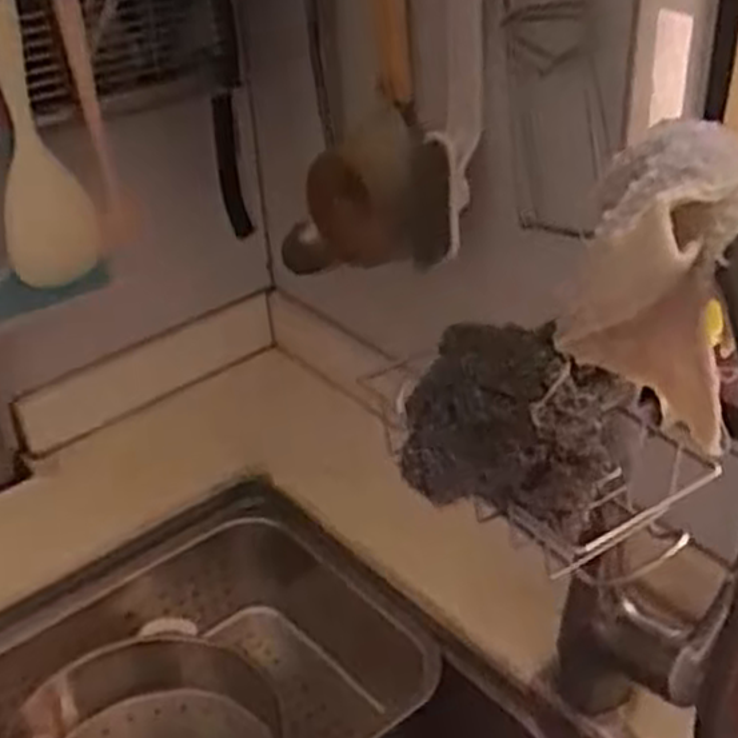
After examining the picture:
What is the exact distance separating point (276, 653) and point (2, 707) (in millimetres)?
219

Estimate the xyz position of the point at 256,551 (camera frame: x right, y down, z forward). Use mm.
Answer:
(-98, 160, 922)

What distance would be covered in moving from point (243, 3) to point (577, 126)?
0.269 metres

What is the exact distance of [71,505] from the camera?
2.906 feet

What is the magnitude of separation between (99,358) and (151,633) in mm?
254

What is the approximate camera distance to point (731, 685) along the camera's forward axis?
397 mm

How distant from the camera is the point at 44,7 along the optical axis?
2.258 ft

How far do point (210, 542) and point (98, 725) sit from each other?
16.8cm

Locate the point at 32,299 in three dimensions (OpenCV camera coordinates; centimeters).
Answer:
(-24.7, -5.1, 78.5)

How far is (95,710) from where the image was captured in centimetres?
84.5

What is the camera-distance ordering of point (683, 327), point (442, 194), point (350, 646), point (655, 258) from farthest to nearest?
1. point (350, 646)
2. point (442, 194)
3. point (683, 327)
4. point (655, 258)

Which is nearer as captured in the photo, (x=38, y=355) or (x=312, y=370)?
(x=38, y=355)

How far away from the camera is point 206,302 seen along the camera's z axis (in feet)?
3.271

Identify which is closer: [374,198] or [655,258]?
[655,258]

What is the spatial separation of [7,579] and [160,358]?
25.9cm

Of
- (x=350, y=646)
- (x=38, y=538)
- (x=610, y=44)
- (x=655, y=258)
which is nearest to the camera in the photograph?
(x=655, y=258)

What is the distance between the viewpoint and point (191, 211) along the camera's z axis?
0.923 metres

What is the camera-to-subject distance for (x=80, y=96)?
0.746 m

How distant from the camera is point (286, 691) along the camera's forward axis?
2.918 feet

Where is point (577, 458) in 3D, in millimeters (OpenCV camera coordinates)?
(95, 41, 479)

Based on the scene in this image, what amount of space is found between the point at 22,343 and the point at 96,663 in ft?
0.874

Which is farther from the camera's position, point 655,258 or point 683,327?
point 683,327

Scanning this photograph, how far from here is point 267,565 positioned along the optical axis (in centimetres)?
93.2
